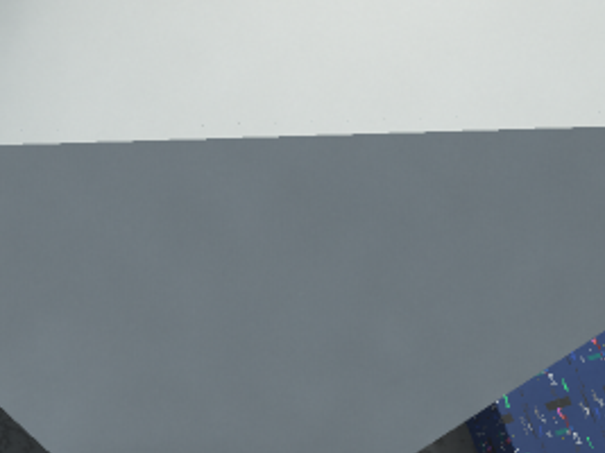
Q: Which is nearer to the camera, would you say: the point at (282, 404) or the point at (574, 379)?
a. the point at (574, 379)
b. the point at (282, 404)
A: b
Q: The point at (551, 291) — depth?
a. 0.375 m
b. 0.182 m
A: a
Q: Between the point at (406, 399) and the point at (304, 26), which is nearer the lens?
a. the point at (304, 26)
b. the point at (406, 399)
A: a
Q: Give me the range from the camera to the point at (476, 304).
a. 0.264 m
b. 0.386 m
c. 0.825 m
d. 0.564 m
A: b
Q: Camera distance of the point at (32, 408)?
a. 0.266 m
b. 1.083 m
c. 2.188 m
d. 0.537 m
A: d
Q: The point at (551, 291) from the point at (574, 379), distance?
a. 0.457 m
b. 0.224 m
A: a
